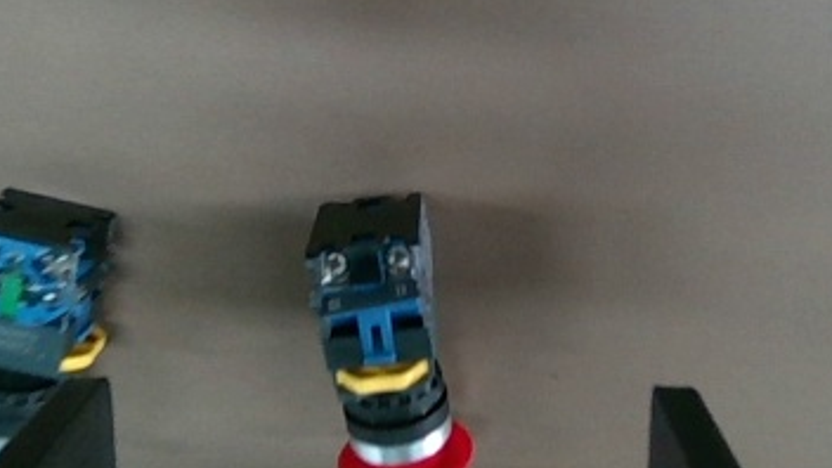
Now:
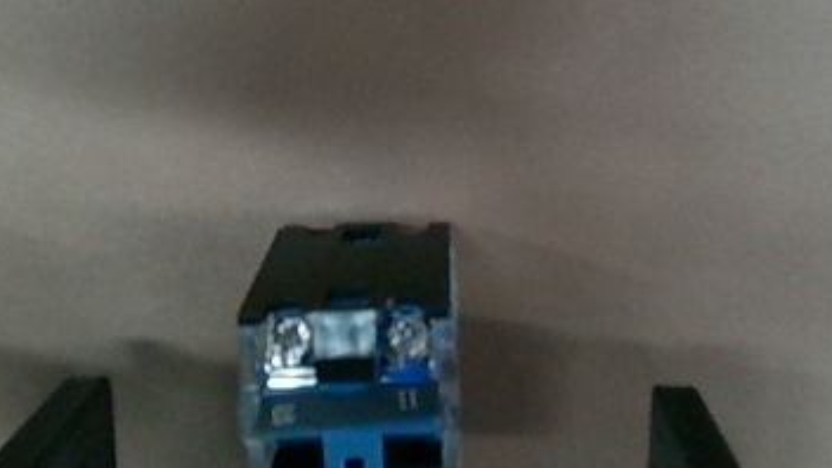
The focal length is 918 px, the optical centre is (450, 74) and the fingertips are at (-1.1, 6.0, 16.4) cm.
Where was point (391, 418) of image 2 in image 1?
[393, 302]
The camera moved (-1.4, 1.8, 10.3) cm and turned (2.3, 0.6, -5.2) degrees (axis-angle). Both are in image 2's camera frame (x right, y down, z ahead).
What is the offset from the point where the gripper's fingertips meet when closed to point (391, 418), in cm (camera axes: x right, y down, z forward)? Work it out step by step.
In image 1: (393, 302)
Lens distortion: small
Corrected for the turn = (393, 302) rotated by (-2.3, -0.6, 5.2) degrees = (360, 335)
Parallax in y = 335 - 418 = -83 px
Pixels from centre = 335 - 74 = 261 px
Depth = (focal length × move down - pixels from centre × move ahead) / parallax = (918 × 1.8 - 261 × 10.3) / (-83) = (1652.4 - 2688.3) / (-83) = -1035.9 / (-83) = 12.5 cm
Right of the camera = (x - centre x) × depth / focal length = (391 - 450) × 12.5 / 918 = -0.8 cm
Down from the camera = (y - centre y) × depth / focal length = (418 - 74) × 12.5 / 918 = 4.7 cm
Offset = (right, down, depth) - fingertips = (-0.8, 4.7, 12.5) - (-1.1, 6.0, 16.4) = (0.3, -1.3, -3.9) cm
Between the fingers? maybe
